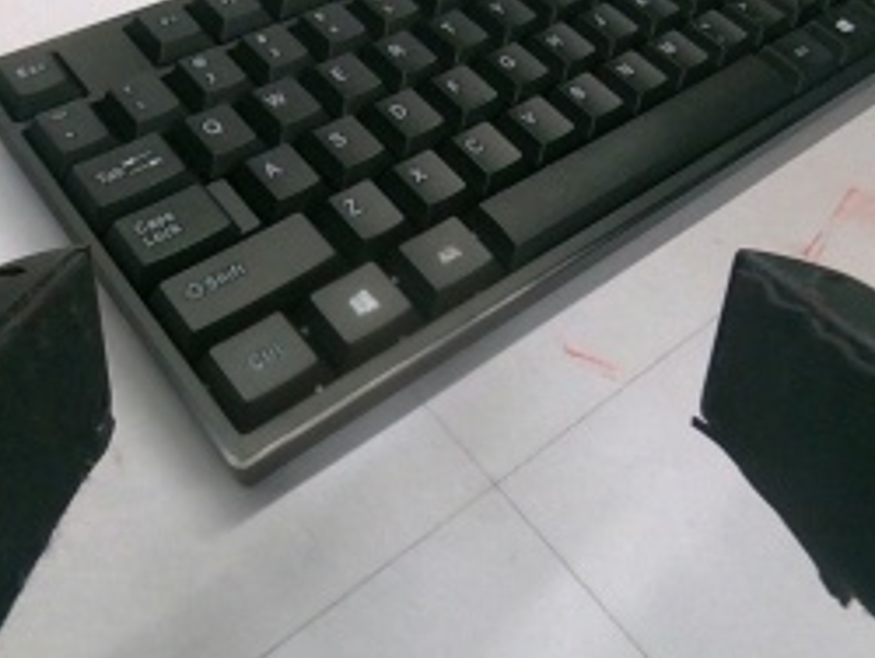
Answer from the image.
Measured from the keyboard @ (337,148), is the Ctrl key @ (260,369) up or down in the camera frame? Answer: down
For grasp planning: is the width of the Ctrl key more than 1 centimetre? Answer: yes
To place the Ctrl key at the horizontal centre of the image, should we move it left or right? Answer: right
